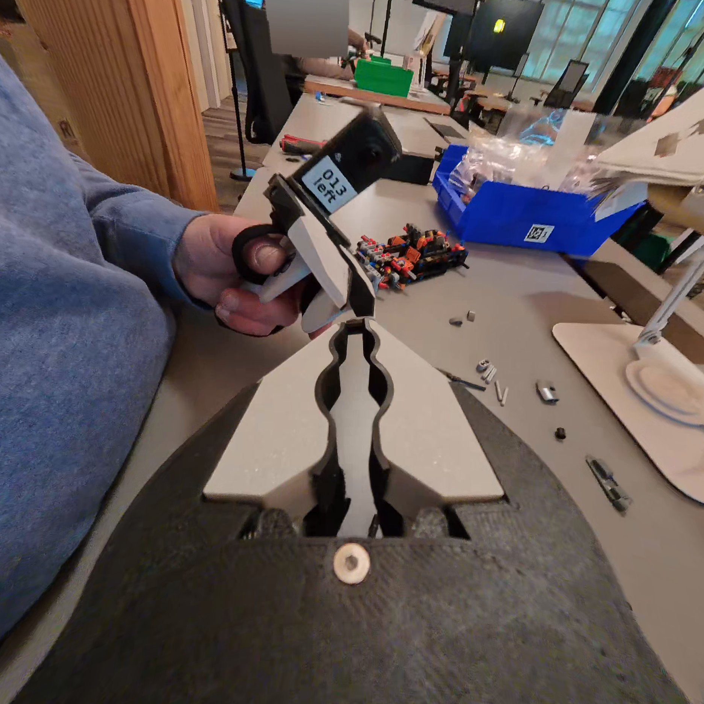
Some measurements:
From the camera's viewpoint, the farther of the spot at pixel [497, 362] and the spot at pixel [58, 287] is the spot at pixel [497, 362].
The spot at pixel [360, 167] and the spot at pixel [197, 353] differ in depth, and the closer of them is the spot at pixel [360, 167].
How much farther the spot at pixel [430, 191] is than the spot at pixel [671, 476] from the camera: 0.444m.
